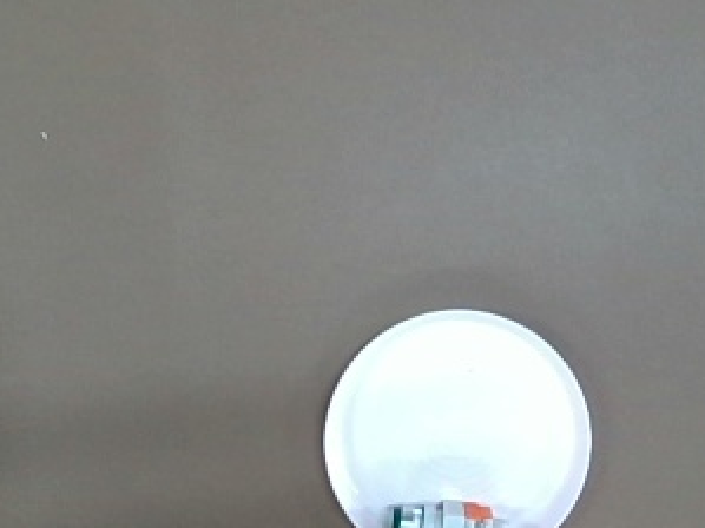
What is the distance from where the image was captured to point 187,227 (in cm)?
64.7

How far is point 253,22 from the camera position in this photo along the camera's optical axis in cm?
64.4

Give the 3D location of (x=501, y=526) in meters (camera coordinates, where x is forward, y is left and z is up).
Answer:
(0.608, -0.102, -0.180)

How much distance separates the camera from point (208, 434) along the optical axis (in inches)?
25.47

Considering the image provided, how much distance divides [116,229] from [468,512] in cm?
31.3

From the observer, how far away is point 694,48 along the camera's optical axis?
625 millimetres

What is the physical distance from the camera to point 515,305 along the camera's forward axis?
63.3 cm

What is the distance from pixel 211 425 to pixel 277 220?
0.500ft

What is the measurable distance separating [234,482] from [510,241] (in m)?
0.26

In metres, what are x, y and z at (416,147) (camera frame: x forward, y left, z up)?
(0.637, -0.044, 0.079)

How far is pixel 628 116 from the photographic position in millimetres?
628

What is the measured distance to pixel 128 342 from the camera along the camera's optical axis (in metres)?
0.65

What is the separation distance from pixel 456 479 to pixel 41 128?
1.241 ft

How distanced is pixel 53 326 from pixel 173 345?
0.282 ft

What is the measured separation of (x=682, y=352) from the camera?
626 millimetres

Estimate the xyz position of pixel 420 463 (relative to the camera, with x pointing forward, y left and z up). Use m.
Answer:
(0.635, -0.049, -0.141)

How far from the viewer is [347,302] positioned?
25.22 inches

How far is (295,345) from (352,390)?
0.05m
